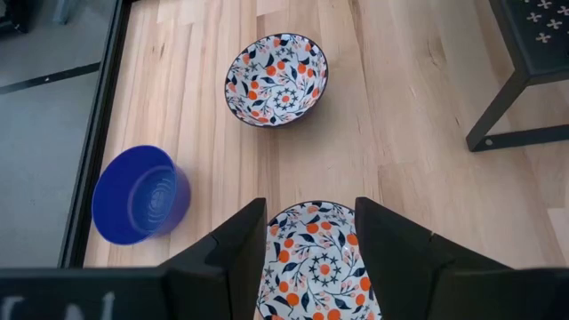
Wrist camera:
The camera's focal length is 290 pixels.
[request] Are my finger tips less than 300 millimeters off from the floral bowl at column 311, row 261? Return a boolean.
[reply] true
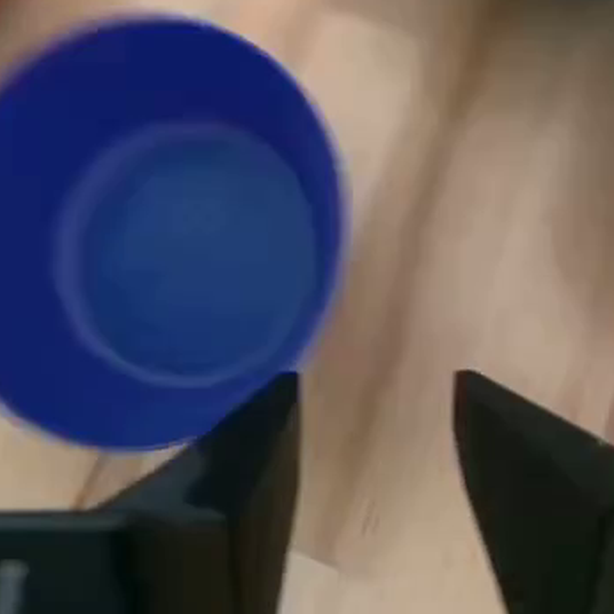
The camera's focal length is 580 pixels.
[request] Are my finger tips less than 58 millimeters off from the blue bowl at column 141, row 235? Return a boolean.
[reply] false
